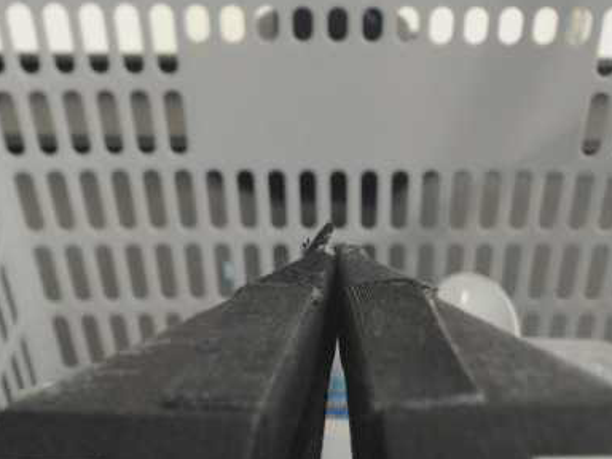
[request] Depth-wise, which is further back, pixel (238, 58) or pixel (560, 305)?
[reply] pixel (560, 305)
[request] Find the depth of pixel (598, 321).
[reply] 55.4 cm
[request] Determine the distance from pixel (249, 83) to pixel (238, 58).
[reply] 1.4 cm
